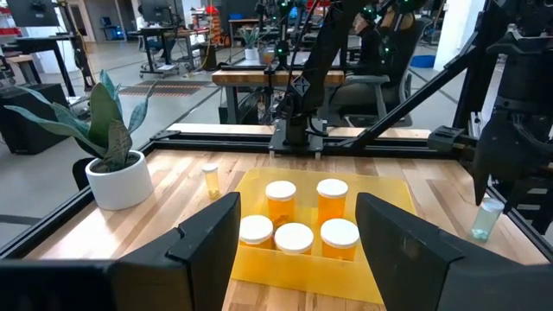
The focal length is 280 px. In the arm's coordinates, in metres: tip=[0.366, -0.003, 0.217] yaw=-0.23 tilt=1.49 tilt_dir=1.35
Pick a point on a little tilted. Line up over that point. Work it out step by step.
Little tilted: at (484, 226)
Going straight down, the gripper lands: below the image
Offset right in the image ~ 0.284 m
Offset up in the image ~ 0.237 m
Image right, in the arm's axes = (cos(yaw), sin(yaw)) = (cos(-0.23), sin(-0.23)) = (0.974, -0.228)
Image up, in the arm's axes = (-sin(yaw), cos(yaw)) = (0.228, 0.974)
Move = offset right * image right + offset up * image up = 0.284 * (0.974, -0.228) + 0.237 * (0.228, 0.974) = (0.331, 0.166) m
Goal = tip + move = (0.366, -0.003) + (0.331, 0.166) = (0.697, 0.163) m
Distance to move = sqrt(0.331**2 + 0.166**2) = 0.370 m
Lined up already (within 0.02 m)? 0.370 >= 0.02, so no
